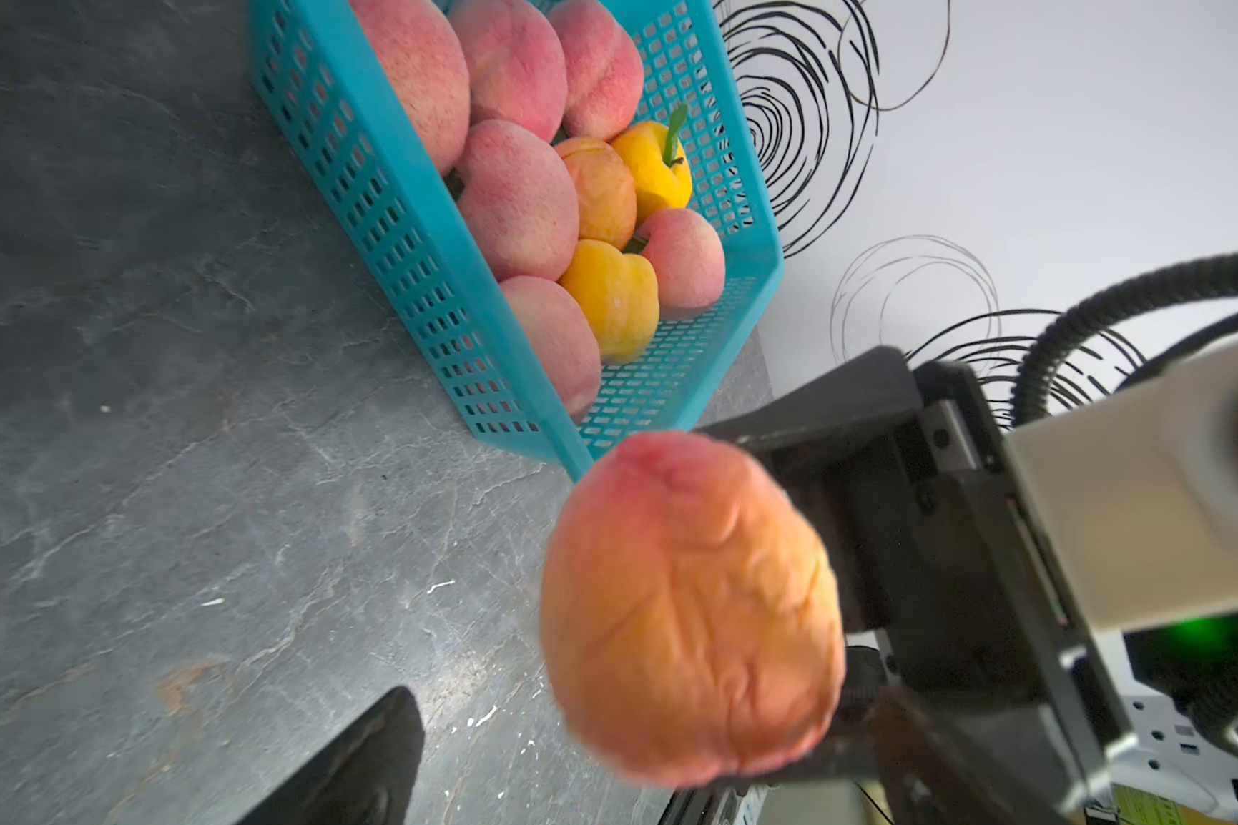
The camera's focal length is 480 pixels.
- Suppose the image is rotated 180 degrees. Which of the orange peach at (689, 605) or the orange-red peach at (513, 51) would end up nearer the bottom edge?
= the orange-red peach
- If the goal is to get the teal basket at (385, 227) nearer the photo's vertical midline, should I tap its right or left side?
= left
- Which way should the camera pan to bring the teal basket at (385, 227) to the centre of the view, right or left?
= left
